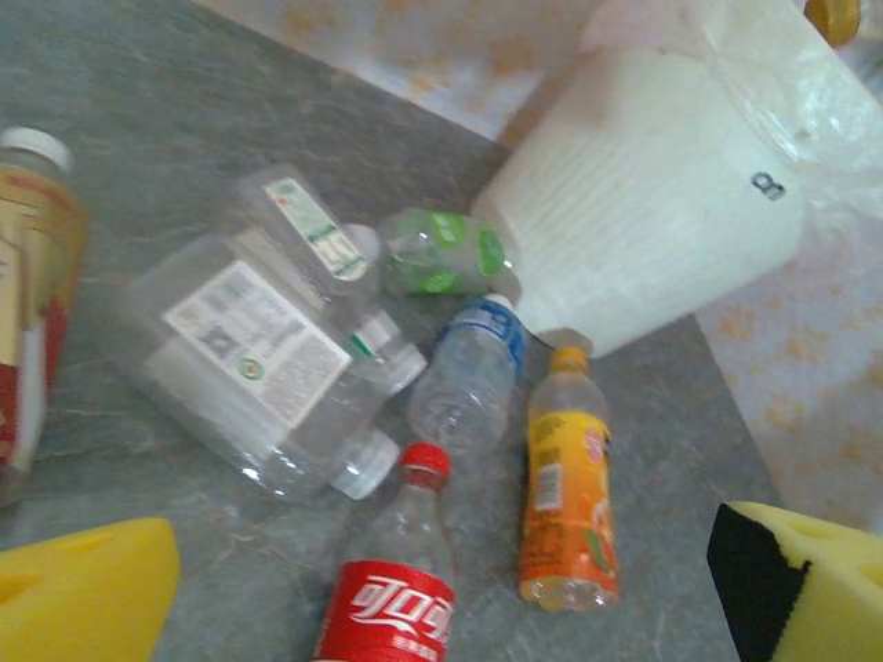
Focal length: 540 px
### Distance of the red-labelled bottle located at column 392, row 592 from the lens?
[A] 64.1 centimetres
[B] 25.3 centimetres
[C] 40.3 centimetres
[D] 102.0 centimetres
[B]

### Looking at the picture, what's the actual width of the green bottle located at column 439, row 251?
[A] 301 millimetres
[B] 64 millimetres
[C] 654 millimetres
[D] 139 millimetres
[B]

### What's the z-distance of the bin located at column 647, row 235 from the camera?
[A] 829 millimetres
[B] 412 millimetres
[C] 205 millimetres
[B]

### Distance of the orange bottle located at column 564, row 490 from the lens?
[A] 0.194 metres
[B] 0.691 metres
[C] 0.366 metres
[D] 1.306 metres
[C]

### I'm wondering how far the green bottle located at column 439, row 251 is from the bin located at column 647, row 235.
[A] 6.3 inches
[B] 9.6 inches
[A]

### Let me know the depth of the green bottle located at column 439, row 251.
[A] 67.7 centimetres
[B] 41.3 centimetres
[B]

